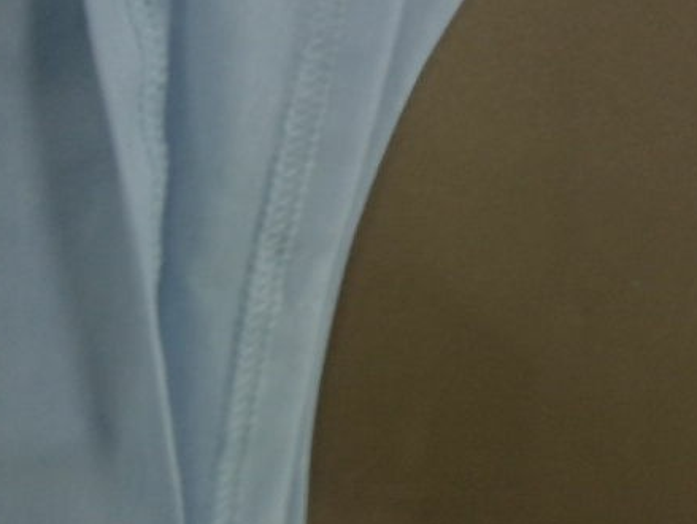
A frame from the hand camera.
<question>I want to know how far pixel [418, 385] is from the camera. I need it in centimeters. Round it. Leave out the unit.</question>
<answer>16</answer>
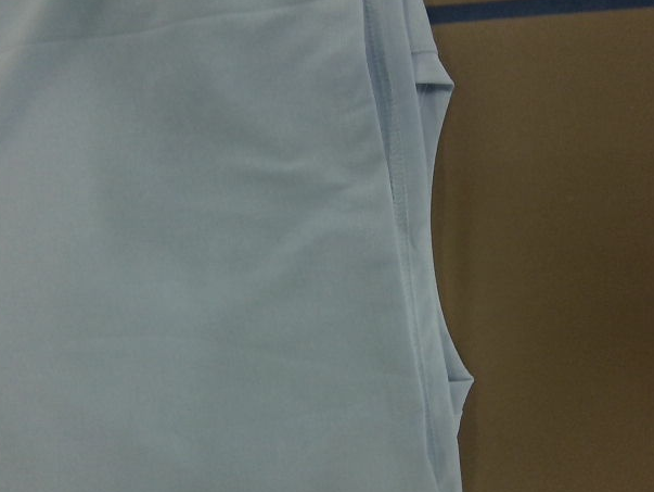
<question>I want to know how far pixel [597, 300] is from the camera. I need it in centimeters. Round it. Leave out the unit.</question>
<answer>26</answer>
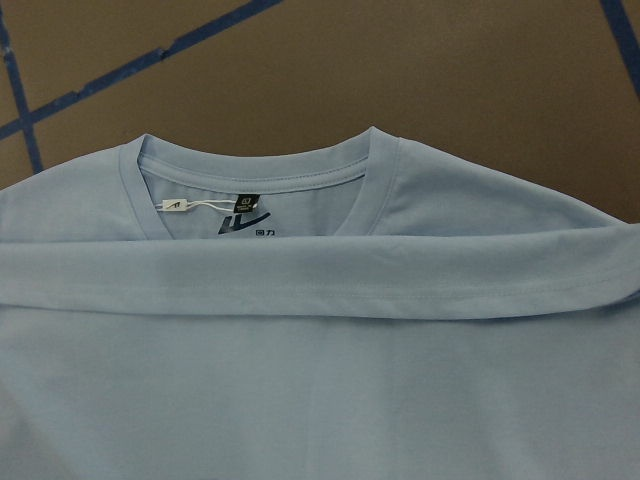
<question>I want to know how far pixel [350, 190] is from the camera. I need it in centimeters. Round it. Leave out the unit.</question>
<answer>29</answer>
